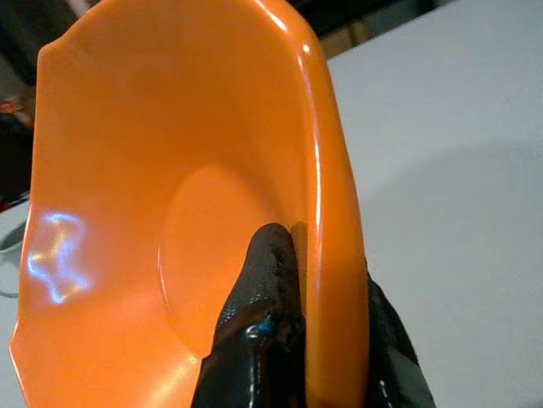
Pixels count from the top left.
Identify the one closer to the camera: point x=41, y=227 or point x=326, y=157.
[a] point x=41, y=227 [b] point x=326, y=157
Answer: b
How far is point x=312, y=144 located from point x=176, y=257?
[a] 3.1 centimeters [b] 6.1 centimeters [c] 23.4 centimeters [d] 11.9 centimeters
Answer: d
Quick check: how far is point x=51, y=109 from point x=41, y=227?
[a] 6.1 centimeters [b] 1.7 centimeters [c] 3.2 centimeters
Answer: a
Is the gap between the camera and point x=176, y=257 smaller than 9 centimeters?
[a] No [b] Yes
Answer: a
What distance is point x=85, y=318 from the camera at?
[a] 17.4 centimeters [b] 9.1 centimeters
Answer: a
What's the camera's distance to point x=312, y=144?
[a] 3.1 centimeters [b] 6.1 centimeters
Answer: b
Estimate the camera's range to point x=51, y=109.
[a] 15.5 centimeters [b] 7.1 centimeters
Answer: a
